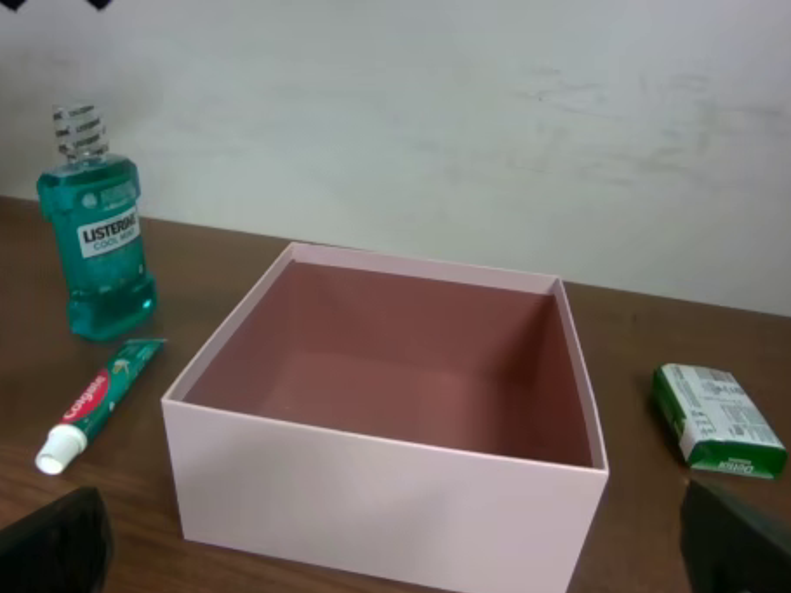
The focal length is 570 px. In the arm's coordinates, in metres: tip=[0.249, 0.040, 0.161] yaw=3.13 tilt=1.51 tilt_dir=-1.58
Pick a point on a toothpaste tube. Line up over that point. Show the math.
Toothpaste tube: pixel (79, 426)
Spot straight below the gripper: below the image
Error right in the image ≈ -0.172 m
Error up in the image ≈ 0.194 m
Image right, in the arm's axes = (cos(yaw), sin(yaw)) = (cos(3.13), sin(3.13)) = (-1.000, 0.012)
Image up, in the arm's axes = (-sin(yaw), cos(yaw)) = (-0.012, -1.000)
Move = error right × image right + error up × image up = -0.172 × (-1.000, 0.012) + 0.194 × (-0.012, -1.000) = (0.170, -0.196) m
Goal = tip + move = (0.249, 0.040) + (0.170, -0.196) = (0.419, -0.156) m
Length of the move = √(0.170² + (-0.196)²) = 0.259 m
Already lined up (within 0.02 m)? 0.259 ≥ 0.02, so no
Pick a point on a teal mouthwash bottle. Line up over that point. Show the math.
Teal mouthwash bottle: pixel (91, 188)
Spot straight below the gripper: below the image
Error right in the image ≈ -0.208 m
Error up in the image ≈ 0.326 m
Image right, in the arm's axes = (cos(yaw), sin(yaw)) = (cos(3.13), sin(3.13)) = (-1.000, 0.012)
Image up, in the arm's axes = (-sin(yaw), cos(yaw)) = (-0.012, -1.000)
Move = error right × image right + error up × image up = -0.208 × (-1.000, 0.012) + 0.326 × (-0.012, -1.000) = (0.204, -0.328) m
Goal = tip + move = (0.249, 0.040) + (0.204, -0.328) = (0.453, -0.288) m
Length of the move = √(0.204² + (-0.328)²) = 0.386 m
Already lined up (within 0.02 m)? 0.386 ≥ 0.02, so no
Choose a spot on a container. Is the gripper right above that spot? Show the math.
Container: pixel (353, 388)
Spot straight below the gripper: below the image
Error right in the image ≈ -0.011 m
Error up in the image ≈ 0.271 m
Image right, in the arm's axes = (cos(yaw), sin(yaw)) = (cos(3.13), sin(3.13)) = (-1.000, 0.012)
Image up, in the arm's axes = (-sin(yaw), cos(yaw)) = (-0.012, -1.000)
Move = error right × image right + error up × image up = -0.011 × (-1.000, 0.012) + 0.271 × (-0.012, -1.000) = (0.008, -0.271) m
Goal = tip + move = (0.249, 0.040) + (0.008, -0.271) = (0.257, -0.231) m
Length of the move = √(0.008² + (-0.271)²) = 0.271 m
Lined up (within 0.02 m)? 0.271 ≥ 0.02, so no
